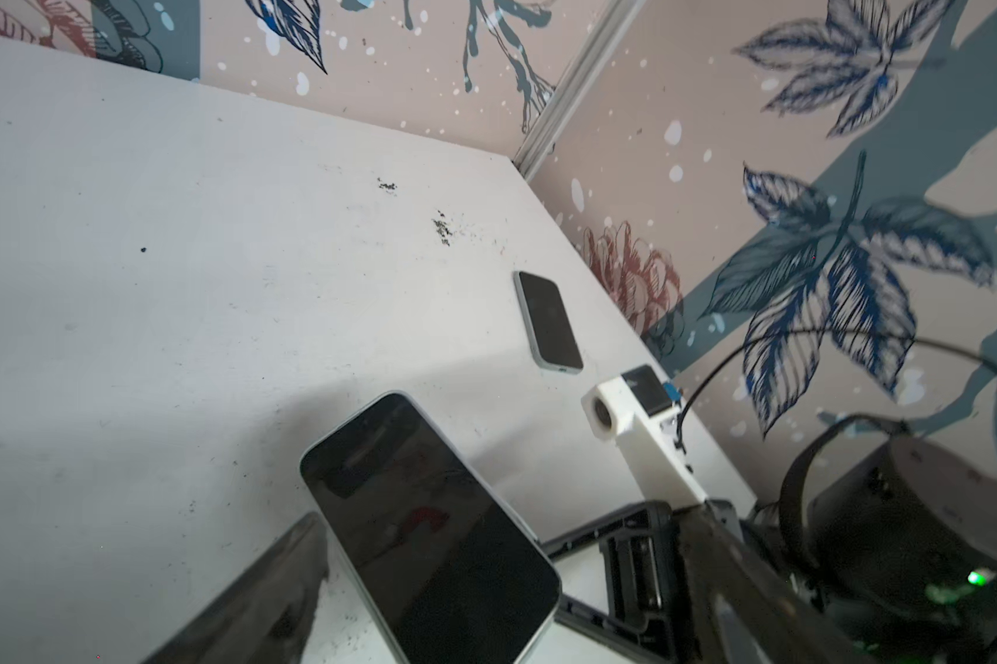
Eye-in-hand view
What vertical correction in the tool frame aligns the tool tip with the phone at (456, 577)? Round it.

Shift 11 cm down.

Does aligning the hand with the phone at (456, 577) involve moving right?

No.

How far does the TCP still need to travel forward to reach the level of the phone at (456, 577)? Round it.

About 5 cm, forward only.

